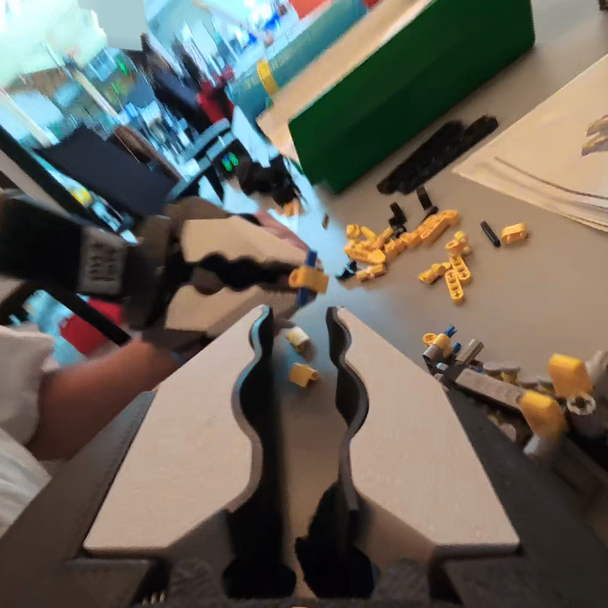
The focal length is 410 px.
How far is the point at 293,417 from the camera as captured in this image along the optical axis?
28.2 cm

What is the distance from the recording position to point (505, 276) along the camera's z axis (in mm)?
263

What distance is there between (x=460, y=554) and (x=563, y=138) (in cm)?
35.8

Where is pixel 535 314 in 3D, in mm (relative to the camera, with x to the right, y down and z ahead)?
(130, 9, 229)

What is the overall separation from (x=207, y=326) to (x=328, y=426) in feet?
0.345

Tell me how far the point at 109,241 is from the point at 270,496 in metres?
0.191

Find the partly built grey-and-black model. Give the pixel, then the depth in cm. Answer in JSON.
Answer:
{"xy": [600, 426], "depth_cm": 12.5}

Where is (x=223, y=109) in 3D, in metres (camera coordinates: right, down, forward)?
(-0.566, -1.313, 3.078)

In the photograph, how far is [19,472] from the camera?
1.075 feet

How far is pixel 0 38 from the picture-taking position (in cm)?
462.3

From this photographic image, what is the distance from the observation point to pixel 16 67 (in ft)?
15.715

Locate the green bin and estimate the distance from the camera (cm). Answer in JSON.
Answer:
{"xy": [413, 77], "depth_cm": 47.1}

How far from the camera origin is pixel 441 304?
0.915 feet

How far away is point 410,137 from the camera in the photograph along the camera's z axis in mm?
506

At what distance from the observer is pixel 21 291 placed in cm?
57.4
